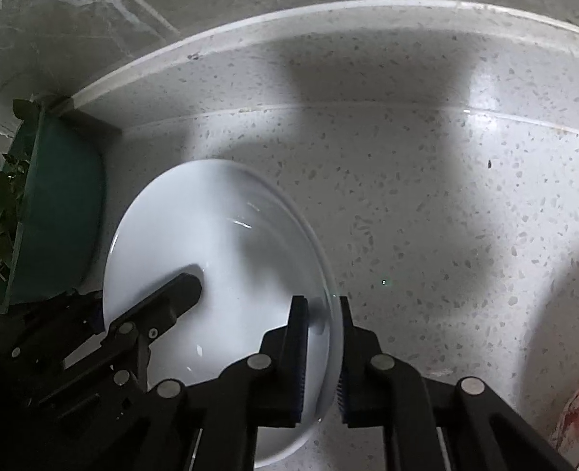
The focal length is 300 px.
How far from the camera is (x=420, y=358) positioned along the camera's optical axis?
0.127 m

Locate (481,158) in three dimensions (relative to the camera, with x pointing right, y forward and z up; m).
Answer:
(0.099, 0.126, 0.039)

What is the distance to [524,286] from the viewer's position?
0.361ft

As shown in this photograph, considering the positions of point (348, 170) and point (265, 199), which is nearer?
point (265, 199)

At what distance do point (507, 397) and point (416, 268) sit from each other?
8.9cm

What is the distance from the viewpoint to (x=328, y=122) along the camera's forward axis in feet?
0.539

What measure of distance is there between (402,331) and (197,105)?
0.660 feet

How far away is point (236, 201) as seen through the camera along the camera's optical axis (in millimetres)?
141

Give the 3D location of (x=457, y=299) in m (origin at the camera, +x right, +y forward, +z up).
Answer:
(0.081, 0.124, -0.032)

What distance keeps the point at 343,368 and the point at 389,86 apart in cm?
14.0

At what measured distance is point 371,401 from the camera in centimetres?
6.5

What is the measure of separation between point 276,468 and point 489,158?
22.2cm

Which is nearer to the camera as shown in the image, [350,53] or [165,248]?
[350,53]

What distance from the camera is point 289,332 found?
0.095 m

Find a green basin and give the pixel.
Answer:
(56,214)

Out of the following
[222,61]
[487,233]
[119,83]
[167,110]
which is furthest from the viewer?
[167,110]

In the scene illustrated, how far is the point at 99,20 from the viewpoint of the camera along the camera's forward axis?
0.116 meters

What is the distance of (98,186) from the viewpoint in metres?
0.235
